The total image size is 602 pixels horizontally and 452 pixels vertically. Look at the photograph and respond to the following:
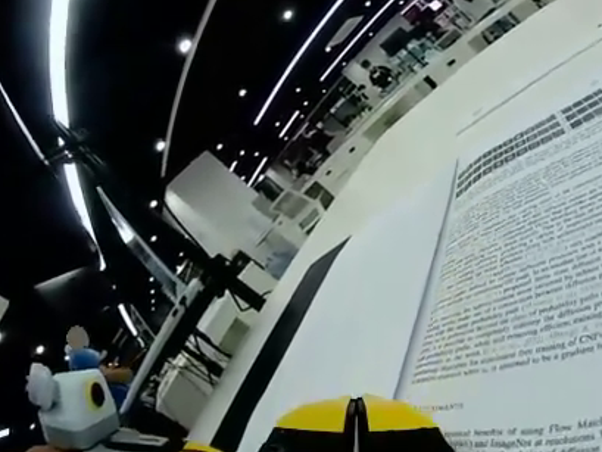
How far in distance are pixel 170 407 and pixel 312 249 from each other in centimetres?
144.0

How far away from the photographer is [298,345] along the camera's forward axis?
0.270m

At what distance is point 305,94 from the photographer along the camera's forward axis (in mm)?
5404

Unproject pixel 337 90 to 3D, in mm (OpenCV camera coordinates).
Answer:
(580, -2451, 5211)

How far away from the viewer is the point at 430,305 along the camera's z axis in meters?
0.137

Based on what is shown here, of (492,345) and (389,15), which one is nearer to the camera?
(492,345)

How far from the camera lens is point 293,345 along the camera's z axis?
283mm

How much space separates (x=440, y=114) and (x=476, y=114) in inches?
7.50

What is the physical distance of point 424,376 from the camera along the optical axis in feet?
0.346

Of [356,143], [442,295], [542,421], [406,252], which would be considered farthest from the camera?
[356,143]

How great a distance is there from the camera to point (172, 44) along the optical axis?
2.788 metres

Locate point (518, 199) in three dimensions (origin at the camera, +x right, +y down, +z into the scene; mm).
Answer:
(108, -17, 129)

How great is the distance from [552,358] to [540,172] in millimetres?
107

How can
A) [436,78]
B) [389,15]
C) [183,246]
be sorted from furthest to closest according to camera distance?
[389,15], [436,78], [183,246]

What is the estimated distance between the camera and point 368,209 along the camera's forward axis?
417mm

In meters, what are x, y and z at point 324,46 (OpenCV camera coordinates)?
(0.312, -3.445, 5.235)

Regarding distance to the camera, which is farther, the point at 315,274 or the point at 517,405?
the point at 315,274

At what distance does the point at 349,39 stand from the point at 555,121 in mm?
6128

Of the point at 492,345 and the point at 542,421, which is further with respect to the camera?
the point at 492,345

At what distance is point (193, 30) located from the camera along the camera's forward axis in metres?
2.563

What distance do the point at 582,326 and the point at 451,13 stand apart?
497.4 cm

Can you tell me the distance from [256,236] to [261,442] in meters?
4.369

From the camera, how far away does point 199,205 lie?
4564 millimetres
